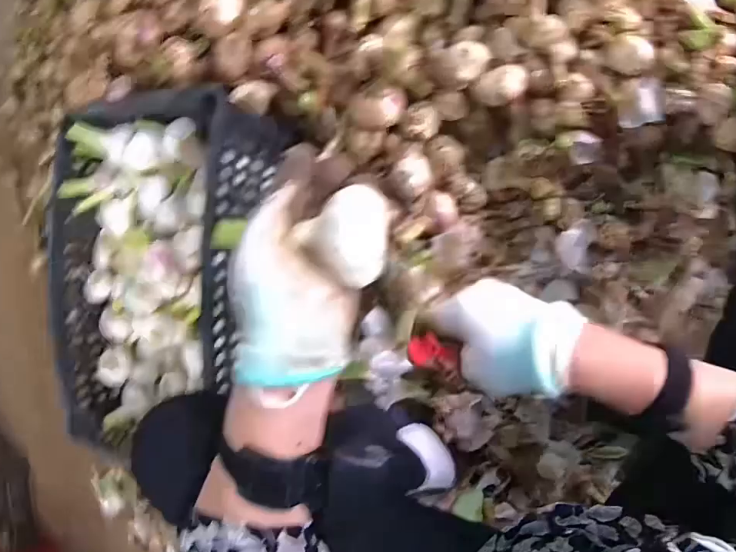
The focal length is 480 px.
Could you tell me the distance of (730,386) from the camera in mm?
225

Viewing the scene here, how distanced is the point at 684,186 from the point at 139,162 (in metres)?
0.694

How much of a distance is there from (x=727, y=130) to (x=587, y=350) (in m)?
0.422

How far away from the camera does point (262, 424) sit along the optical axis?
0.259 m

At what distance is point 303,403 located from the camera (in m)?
0.271

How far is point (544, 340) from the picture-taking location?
0.258 m

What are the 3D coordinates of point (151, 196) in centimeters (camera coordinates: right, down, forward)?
(-27.7, -8.8, 54.2)

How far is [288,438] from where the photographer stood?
0.878 feet

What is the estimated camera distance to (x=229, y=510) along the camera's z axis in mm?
258

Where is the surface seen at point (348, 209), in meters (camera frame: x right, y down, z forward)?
(-0.013, -0.041, 0.292)

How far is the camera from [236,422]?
26.1 cm

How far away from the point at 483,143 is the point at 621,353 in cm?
40.4

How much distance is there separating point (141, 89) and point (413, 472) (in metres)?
0.559

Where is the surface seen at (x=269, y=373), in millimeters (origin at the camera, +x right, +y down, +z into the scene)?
(-56, 53, 254)

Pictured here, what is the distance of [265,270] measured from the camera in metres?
0.261

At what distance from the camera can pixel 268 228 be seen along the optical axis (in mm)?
271
